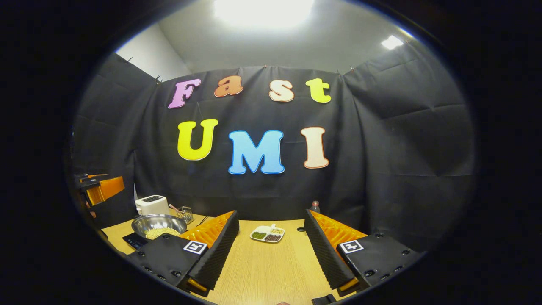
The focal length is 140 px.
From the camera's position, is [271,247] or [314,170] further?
[314,170]

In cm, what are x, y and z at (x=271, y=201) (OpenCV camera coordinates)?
(-0.4, 33.1, 82.4)

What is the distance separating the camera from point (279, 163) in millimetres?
838

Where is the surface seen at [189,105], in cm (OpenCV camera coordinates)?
(-63.8, -44.1, 85.4)

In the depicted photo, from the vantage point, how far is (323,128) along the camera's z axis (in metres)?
0.86

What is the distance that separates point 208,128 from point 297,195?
0.78 metres

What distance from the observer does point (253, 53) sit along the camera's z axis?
1439 millimetres

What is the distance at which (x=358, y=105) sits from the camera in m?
0.77

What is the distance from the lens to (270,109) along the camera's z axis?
86.6 cm

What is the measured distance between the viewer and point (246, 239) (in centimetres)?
54.9

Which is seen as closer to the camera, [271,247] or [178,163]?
[271,247]

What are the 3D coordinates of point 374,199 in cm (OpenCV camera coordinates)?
(58.4, 28.3, 57.2)

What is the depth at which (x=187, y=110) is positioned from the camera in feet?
2.79

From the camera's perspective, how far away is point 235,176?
2.729ft

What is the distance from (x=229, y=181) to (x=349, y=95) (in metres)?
1.14

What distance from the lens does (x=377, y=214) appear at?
526 millimetres

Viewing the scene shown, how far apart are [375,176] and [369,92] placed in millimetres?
627

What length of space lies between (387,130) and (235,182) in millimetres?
993

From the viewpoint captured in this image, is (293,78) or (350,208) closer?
(350,208)

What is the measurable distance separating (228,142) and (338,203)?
2.892 ft

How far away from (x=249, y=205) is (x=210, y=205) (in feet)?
0.92
